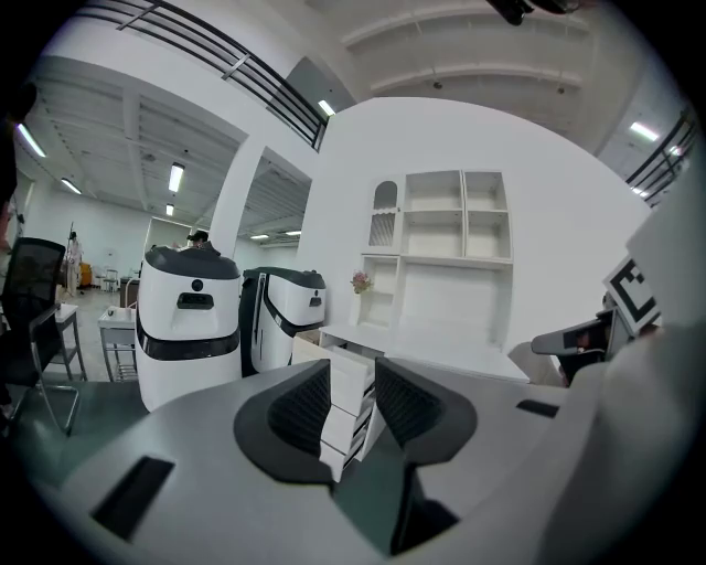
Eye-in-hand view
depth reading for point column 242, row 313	1.23 m.
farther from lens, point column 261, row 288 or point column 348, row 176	Point column 348, row 176.
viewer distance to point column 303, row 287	1.20 m.
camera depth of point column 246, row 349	1.16 m.
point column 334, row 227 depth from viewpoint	1.69 m.
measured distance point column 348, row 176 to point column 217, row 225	1.41 m.
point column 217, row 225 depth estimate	1.17 m.
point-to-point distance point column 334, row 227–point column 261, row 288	0.95 m.
